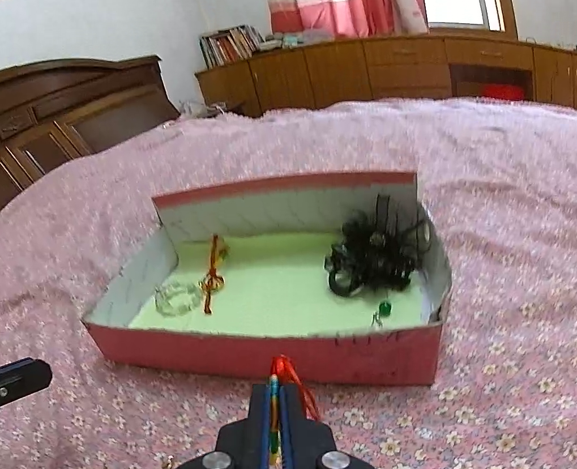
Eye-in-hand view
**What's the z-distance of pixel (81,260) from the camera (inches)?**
18.6 in

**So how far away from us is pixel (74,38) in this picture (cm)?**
126.1 cm

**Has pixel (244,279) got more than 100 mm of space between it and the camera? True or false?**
true

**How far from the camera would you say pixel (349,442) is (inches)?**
6.7 in

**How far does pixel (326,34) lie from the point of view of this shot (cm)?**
214.3 cm

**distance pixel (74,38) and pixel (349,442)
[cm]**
187.9 cm

